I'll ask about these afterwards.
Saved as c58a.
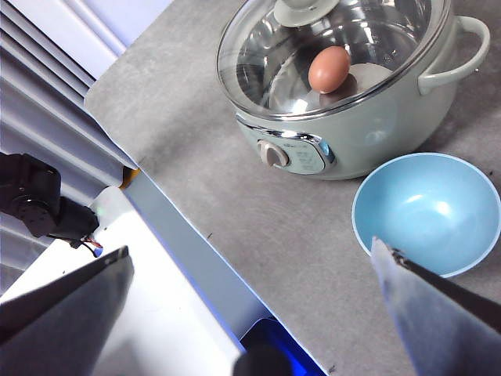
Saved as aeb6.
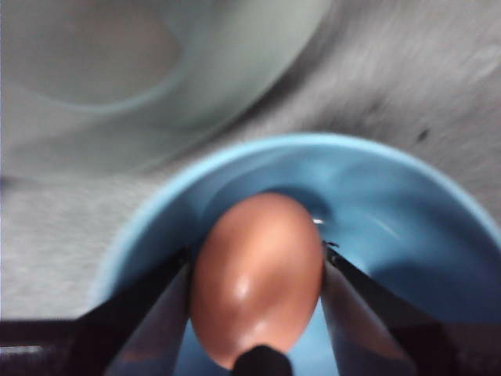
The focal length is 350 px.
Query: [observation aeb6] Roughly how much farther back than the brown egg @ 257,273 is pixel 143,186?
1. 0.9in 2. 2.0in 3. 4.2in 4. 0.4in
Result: 2.
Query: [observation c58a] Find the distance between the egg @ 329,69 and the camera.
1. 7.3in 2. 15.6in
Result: 2.
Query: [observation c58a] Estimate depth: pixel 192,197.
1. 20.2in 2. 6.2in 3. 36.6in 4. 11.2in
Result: 1.
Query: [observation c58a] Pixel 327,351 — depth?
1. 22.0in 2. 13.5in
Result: 2.
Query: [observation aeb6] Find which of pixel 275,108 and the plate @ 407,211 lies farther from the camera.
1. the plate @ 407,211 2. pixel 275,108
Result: 2.
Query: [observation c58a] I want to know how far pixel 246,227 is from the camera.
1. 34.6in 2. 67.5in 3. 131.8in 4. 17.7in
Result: 4.
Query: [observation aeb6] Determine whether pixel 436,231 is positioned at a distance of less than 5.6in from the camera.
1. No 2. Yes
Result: 2.
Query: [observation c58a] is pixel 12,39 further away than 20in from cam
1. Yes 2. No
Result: 1.
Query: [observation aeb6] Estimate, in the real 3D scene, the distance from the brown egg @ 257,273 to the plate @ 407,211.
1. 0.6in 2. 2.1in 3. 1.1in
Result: 2.
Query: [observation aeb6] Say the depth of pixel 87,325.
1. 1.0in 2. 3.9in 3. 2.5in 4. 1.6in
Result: 3.
